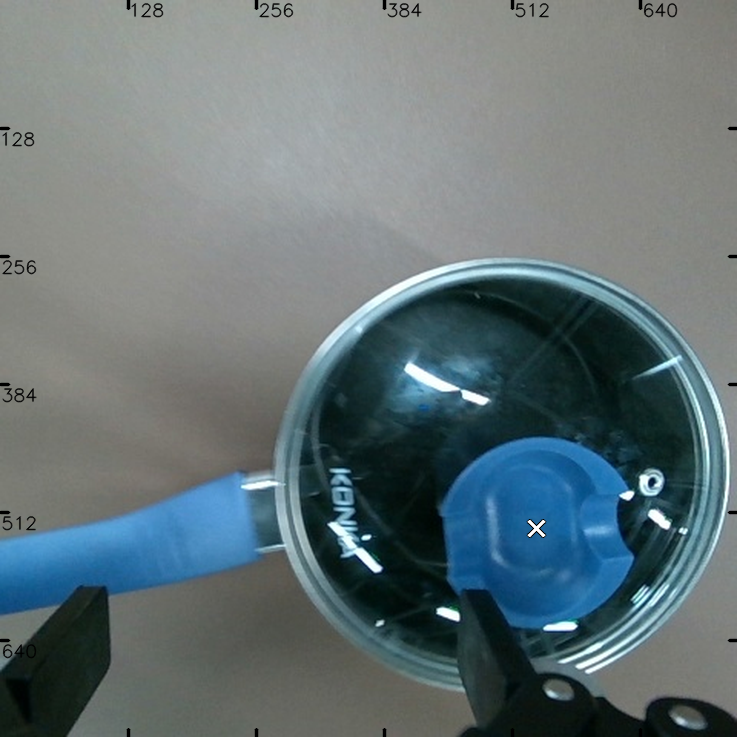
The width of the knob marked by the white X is 5.5 cm.
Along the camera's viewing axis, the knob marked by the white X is 19.0 cm out.
